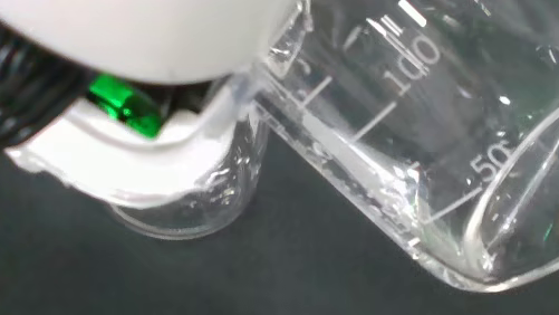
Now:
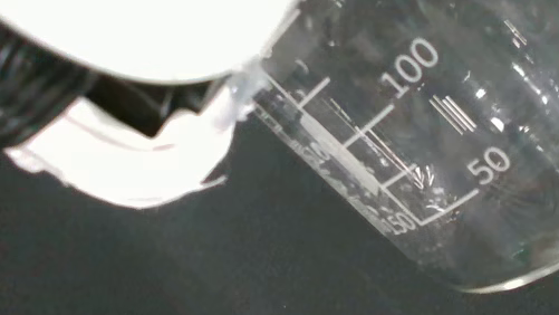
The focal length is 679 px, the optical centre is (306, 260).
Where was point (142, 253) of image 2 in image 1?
out of view
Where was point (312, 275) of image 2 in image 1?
out of view
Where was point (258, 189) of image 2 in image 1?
[367, 244]
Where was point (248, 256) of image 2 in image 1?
out of view
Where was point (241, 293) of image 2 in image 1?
out of view
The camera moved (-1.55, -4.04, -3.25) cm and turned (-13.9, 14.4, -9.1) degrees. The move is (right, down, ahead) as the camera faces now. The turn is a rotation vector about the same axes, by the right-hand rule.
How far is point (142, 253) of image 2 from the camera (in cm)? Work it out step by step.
Same point in image 1: out of view, so can't triangulate
Depth by eye ≈ 25.6 cm
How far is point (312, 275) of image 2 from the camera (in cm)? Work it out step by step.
Same point in image 1: out of view, so can't triangulate
Depth by eye ≈ 29.0 cm
